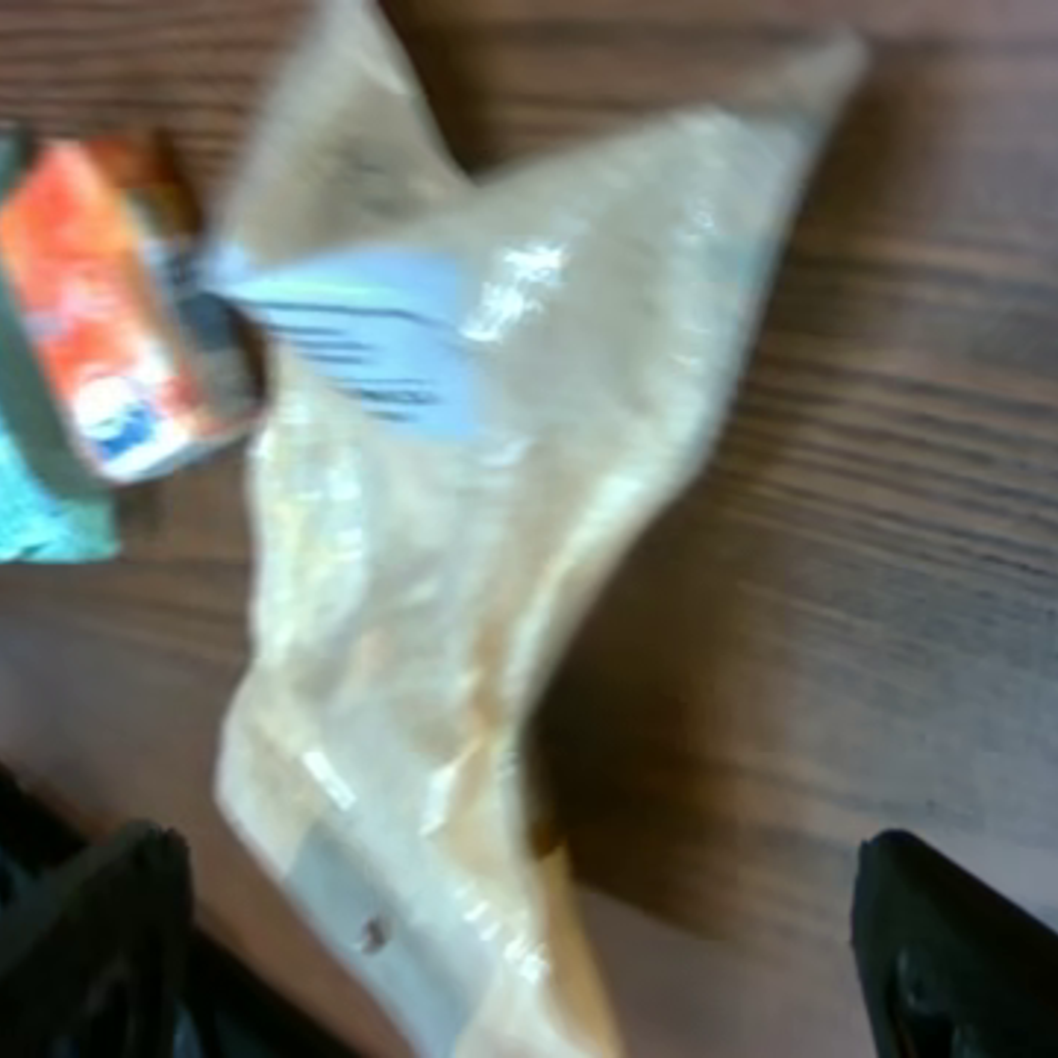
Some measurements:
[request] Which of the orange packet at (89, 230) and the white printed label at (362, 307) is at the front, depth-wise? Format: JSON
[reply] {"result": "white printed label"}
[request] what length is the orange packet at (89, 230)
(Unit: m) Format: JSON
[reply] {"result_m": 0.076}
[request] Measure the orange packet at (89, 230) to the white printed label at (362, 307), straight line. (Unit: m) Format: JSON
[reply] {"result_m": 0.094}
